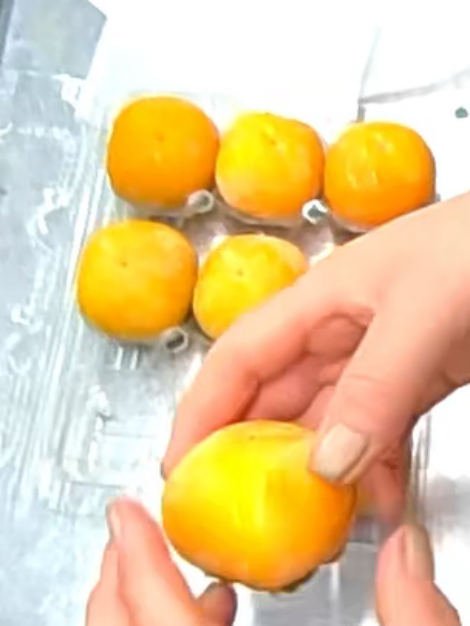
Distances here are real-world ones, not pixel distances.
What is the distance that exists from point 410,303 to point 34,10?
0.394 meters

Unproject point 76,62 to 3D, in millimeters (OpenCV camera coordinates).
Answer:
(-90, -144, 600)

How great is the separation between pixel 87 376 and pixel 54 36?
0.703 ft

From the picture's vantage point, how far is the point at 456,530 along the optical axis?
1.949 feet

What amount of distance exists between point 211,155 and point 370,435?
9.92 inches

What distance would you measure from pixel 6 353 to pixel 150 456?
9.0 cm

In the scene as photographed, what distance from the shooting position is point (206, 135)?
20.21 inches

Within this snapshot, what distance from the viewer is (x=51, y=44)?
0.603 metres

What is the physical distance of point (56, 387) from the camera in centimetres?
51.0

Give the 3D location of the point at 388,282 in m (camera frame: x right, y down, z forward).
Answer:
(0.045, -0.009, 0.299)

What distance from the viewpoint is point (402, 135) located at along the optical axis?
1.607 feet

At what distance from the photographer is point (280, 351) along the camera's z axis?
326 millimetres

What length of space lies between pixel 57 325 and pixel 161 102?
12.2 cm

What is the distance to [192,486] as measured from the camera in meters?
0.295

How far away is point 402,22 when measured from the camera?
56.9 centimetres

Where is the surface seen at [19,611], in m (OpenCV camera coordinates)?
(-0.095, 0.133, 0.478)

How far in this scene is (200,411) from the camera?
1.067 ft
